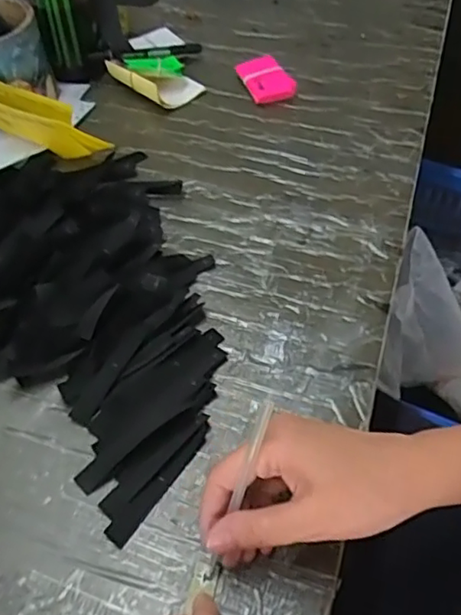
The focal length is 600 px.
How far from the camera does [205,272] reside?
0.515 meters

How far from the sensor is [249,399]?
44.1cm

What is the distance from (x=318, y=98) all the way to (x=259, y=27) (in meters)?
0.173

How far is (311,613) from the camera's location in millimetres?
360

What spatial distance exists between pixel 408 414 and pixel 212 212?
278 mm

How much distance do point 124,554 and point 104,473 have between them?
0.176 feet

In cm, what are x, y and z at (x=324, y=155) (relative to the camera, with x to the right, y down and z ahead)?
(9.7, -15.7, 60.8)

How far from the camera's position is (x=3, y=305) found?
480mm

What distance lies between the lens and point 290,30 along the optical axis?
76.3 centimetres

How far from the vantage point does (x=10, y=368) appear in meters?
0.440

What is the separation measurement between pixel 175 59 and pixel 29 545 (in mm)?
531

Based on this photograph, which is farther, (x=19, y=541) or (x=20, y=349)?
(x=20, y=349)

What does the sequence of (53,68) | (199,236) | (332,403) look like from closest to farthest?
(332,403) → (199,236) → (53,68)

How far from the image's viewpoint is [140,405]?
43.8 cm

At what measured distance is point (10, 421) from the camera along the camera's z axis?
17.23 inches

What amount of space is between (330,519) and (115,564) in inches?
5.45

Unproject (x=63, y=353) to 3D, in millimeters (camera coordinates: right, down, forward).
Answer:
(-126, 33, 450)

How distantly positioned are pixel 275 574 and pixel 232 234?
284 mm

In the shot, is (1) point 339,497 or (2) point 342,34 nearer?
(1) point 339,497

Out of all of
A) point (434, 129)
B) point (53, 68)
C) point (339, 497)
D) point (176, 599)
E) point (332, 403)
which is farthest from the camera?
point (434, 129)

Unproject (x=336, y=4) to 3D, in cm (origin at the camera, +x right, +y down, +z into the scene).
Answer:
(15.0, -42.7, 81.2)

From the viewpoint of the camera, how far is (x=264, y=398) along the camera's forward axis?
443 mm

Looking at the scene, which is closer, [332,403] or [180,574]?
[180,574]
